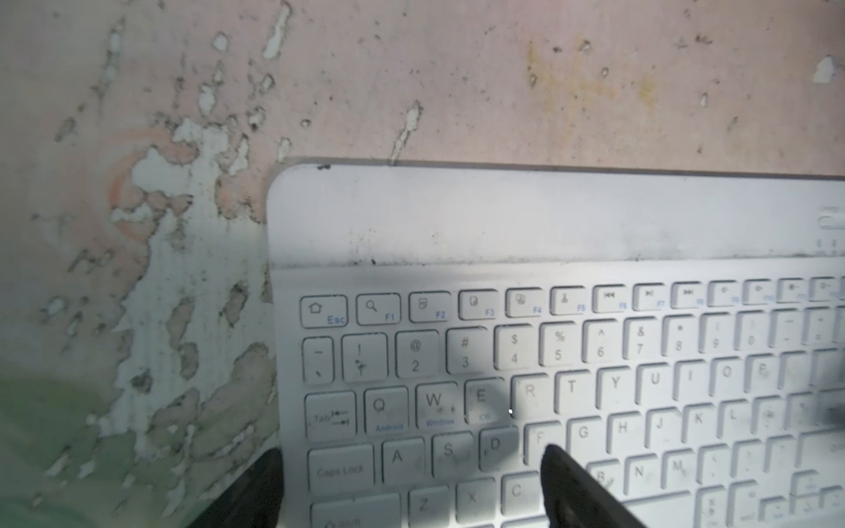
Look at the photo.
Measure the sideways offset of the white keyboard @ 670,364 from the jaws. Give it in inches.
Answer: Right: 3.8 inches
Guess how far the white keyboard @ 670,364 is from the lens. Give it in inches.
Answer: About 4.4 inches
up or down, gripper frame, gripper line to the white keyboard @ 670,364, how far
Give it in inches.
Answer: Up: 0.4 inches
